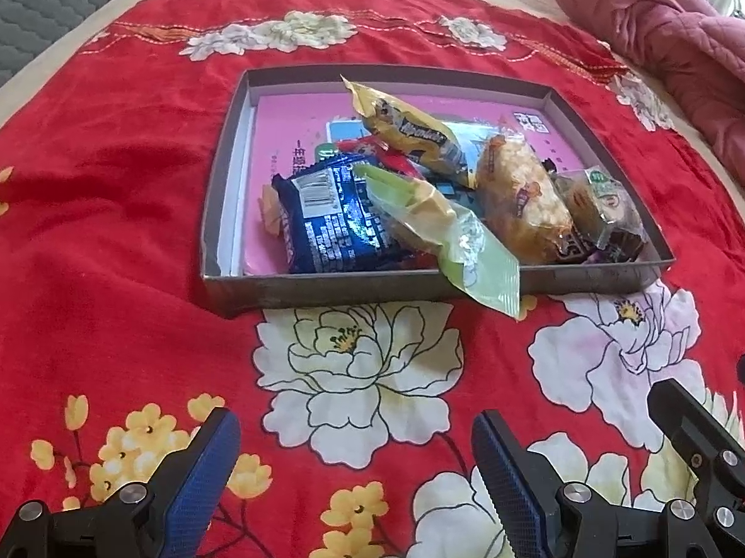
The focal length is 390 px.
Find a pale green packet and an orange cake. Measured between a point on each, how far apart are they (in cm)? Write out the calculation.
Pale green packet: at (456, 245), depth ~ 18.1 cm
Orange cake: at (525, 208), depth ~ 19.2 cm
Difference across the image ~ 5.0 cm
Depth difference = 19.2 - 18.1 = 1.1 cm
Total distance = sqrt(difference across the image**2 + depth difference**2) = sqrt(5.0**2 + 1.1**2) = 5.1 cm
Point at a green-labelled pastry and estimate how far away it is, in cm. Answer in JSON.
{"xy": [607, 204], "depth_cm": 19.0}
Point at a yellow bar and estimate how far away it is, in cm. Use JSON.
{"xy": [404, 130], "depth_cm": 21.4}
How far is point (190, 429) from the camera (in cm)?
15.7
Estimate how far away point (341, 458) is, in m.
0.164
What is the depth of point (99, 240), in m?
0.213
